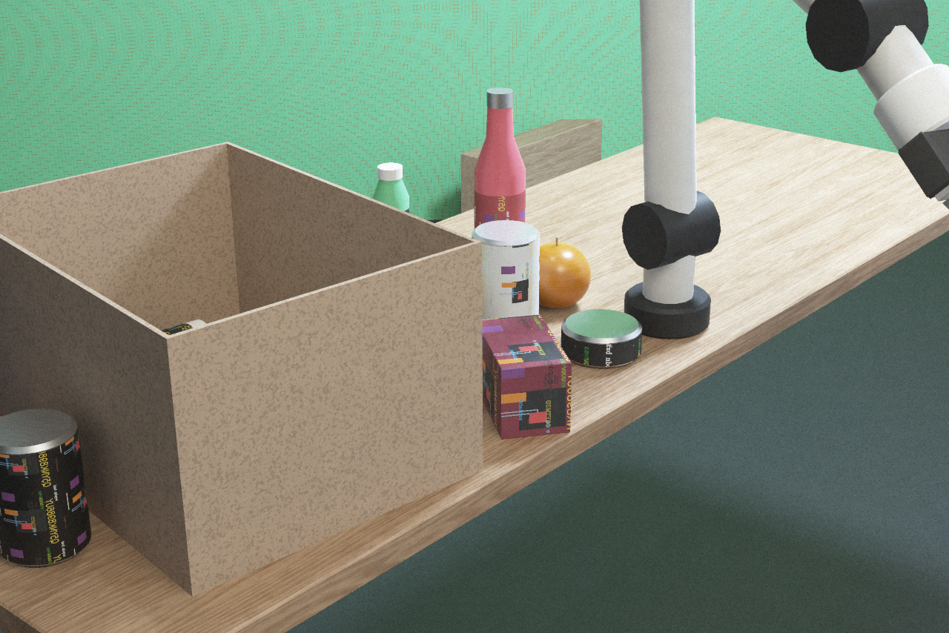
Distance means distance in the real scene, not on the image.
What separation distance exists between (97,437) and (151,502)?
0.289ft

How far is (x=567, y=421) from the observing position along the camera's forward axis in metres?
1.359

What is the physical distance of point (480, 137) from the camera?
4.149m

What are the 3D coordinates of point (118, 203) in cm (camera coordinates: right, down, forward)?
(-35.2, -11.2, 142.3)

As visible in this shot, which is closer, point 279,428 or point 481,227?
point 279,428

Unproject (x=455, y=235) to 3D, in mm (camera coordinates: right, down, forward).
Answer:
(-16, -69, 1230)

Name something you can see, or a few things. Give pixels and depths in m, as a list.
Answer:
- can (508, 268): 1.538 m

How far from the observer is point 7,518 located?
3.736ft

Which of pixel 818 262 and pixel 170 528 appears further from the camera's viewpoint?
pixel 818 262

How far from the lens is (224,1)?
155.57 inches

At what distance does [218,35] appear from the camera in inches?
156.97

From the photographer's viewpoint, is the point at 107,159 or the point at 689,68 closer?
the point at 689,68

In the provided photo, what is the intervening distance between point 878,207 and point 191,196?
3.178 ft

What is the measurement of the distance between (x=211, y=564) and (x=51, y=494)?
0.139 metres

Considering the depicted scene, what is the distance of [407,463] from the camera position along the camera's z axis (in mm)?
1232

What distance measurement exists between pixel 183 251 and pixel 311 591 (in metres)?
0.487

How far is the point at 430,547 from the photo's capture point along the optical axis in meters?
2.607

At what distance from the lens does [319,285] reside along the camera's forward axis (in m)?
1.419
